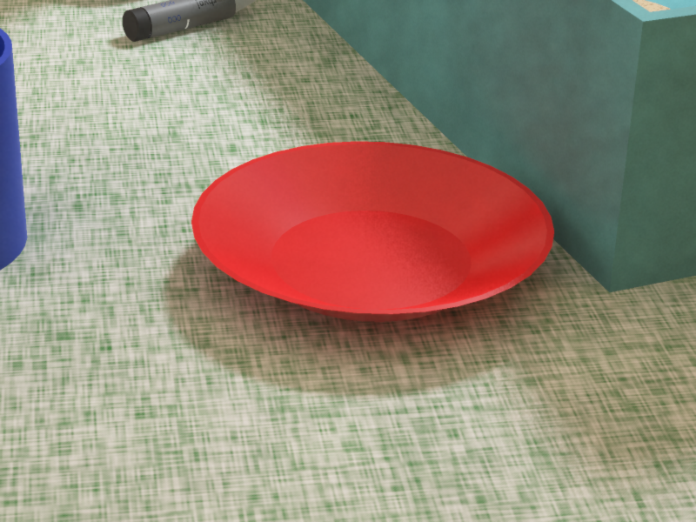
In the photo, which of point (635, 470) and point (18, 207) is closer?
point (635, 470)

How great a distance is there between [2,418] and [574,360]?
21.8 centimetres

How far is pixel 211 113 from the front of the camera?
2.714 feet

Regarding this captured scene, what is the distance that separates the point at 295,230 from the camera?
2.343 ft

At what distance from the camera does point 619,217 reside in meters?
0.666

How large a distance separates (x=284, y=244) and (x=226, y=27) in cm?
26.1

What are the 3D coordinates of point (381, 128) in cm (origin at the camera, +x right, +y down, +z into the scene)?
(1.7, -6.6, 81.8)

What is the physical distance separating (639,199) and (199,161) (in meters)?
0.221

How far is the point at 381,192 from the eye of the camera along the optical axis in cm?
73.8

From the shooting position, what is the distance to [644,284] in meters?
0.689

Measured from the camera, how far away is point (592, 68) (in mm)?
666

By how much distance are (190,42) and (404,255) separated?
0.266m

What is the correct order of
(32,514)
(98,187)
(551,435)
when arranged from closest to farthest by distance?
(32,514) → (551,435) → (98,187)

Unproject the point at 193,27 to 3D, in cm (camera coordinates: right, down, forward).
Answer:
(-8.7, -13.2, 92.8)

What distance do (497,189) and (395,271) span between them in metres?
0.068

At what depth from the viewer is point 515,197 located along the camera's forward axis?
0.713m

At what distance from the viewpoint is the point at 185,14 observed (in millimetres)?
913

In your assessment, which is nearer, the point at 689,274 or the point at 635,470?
the point at 635,470

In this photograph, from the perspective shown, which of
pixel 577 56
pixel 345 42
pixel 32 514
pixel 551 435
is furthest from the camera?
pixel 345 42

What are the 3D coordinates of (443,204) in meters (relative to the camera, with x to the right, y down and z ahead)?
(0.042, -0.025, 0.729)

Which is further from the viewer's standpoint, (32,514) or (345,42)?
(345,42)

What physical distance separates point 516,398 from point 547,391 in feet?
0.043

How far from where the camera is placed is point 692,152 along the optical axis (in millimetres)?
665
